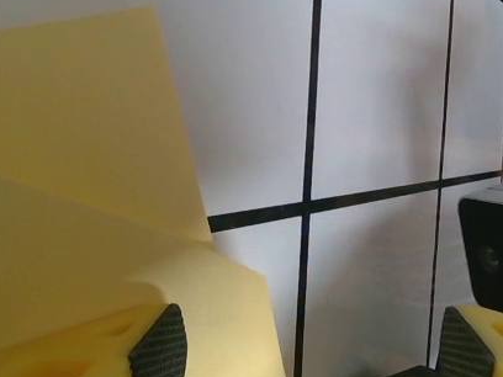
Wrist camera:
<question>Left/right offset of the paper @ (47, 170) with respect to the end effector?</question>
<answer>About 4 centimetres left.</answer>
